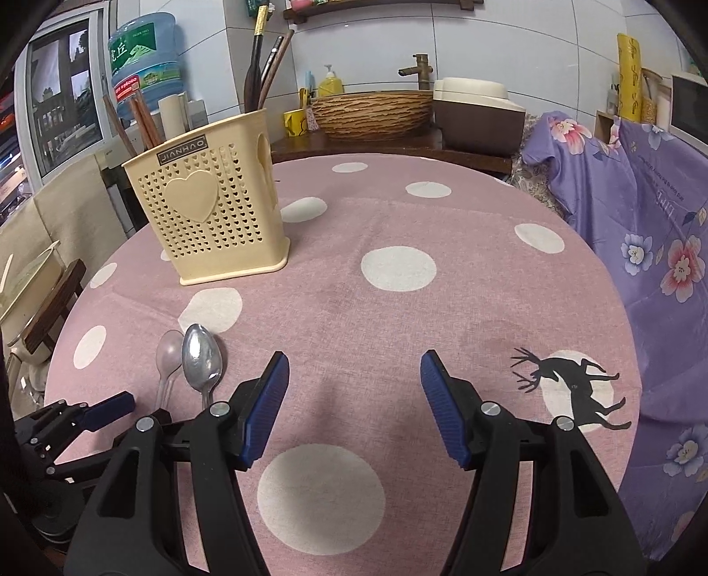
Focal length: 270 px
The z-distance from the camera to pixel x=341, y=487 is 11.7 cm.
The z-distance from the camera to pixel x=259, y=128 is 19.0 cm.
The z-distance from the camera to pixel x=515, y=289 is 21.4 cm.
The z-distance from the camera to pixel x=324, y=202 is 37.7 cm.
